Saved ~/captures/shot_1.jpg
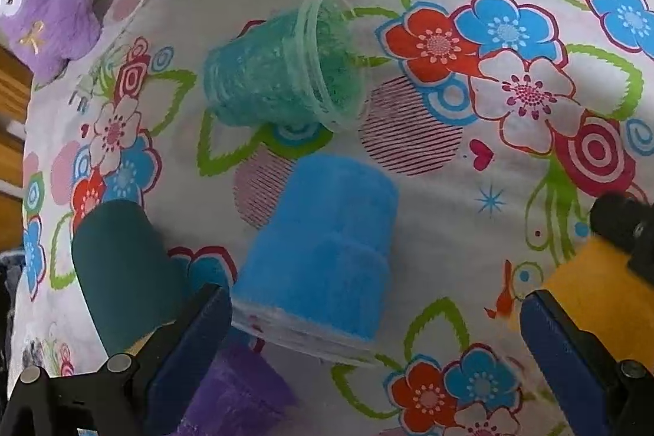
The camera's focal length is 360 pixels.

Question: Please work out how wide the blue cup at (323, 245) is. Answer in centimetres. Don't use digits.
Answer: Six centimetres.

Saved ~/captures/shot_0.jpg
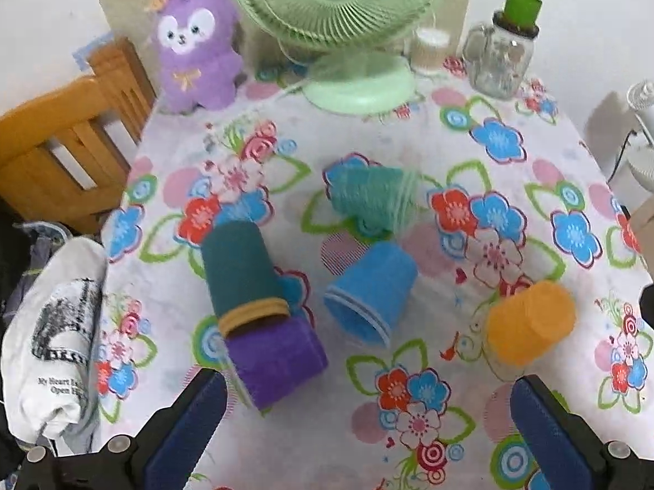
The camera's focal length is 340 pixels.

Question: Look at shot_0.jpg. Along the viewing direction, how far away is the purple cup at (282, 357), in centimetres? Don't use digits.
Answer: Twenty-six centimetres.

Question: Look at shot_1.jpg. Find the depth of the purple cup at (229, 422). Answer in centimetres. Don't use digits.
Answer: Thirteen centimetres.

